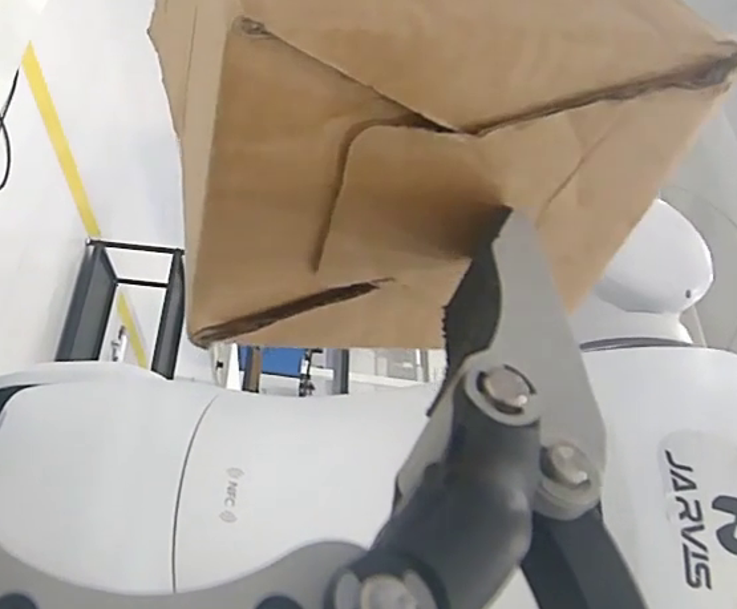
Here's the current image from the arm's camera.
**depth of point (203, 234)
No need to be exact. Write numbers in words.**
five inches

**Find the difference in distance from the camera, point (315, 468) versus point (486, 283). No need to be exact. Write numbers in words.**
fifteen inches

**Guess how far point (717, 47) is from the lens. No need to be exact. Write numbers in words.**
four inches

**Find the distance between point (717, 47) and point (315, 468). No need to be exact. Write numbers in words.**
seventeen inches

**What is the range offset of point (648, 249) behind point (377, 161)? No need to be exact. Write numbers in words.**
nineteen inches

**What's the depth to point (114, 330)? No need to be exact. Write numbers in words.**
one hundred eight inches

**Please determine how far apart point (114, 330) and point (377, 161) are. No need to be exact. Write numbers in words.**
one hundred thirteen inches

